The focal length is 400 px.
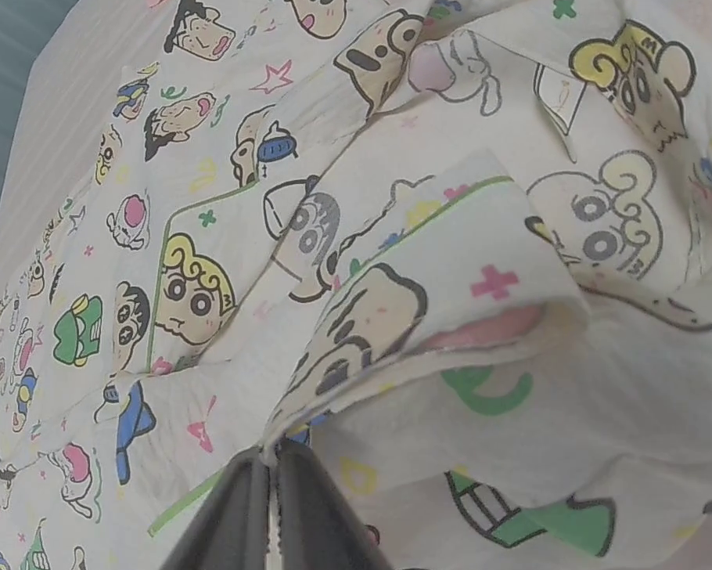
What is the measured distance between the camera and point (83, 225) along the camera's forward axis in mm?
254

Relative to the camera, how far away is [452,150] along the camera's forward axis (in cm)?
14.4

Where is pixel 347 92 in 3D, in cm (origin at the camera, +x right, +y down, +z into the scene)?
(-0.1, -7.5, 15.0)

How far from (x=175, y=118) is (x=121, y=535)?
24.4 centimetres

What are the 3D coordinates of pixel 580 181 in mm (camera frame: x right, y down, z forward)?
(71, -30, 119)

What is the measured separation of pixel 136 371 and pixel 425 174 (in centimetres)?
16.5

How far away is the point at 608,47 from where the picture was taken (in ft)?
0.328

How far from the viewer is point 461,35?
0.126 metres

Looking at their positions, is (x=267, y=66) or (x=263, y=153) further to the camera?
(x=267, y=66)

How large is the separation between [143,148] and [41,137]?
17.86 inches

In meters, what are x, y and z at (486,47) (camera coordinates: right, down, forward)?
(0.047, -0.077, 0.122)

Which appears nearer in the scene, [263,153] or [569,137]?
[569,137]

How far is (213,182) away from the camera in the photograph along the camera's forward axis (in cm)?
20.1

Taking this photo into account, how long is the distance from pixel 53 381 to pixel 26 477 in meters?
0.072

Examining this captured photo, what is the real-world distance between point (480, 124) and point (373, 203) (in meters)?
0.049

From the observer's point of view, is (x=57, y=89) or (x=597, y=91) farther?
(x=57, y=89)

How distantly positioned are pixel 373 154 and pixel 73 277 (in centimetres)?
22.4

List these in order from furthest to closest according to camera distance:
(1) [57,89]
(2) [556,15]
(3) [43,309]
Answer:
(1) [57,89] → (3) [43,309] → (2) [556,15]

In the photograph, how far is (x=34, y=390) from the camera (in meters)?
0.250

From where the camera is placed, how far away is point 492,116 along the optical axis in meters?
0.139

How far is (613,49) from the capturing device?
0.100 meters

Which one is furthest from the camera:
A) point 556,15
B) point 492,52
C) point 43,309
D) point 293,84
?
point 43,309

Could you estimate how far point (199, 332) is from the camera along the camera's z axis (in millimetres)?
165
